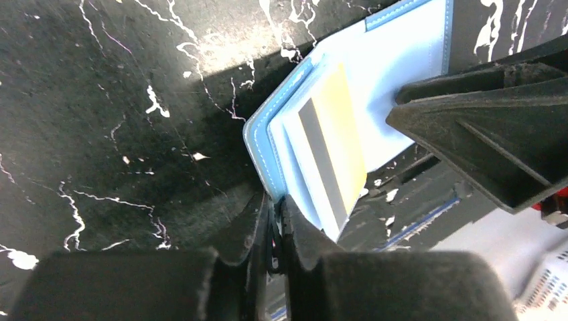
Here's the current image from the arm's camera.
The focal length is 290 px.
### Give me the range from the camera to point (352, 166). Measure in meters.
approx. 0.171 meters

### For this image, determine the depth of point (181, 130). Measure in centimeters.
approx. 14.3 centimeters

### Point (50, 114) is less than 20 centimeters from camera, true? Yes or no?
yes

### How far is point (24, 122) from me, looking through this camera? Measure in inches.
approx. 4.5 inches

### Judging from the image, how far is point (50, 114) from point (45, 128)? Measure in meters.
approx. 0.007 meters

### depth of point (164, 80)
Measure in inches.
approx. 5.1 inches

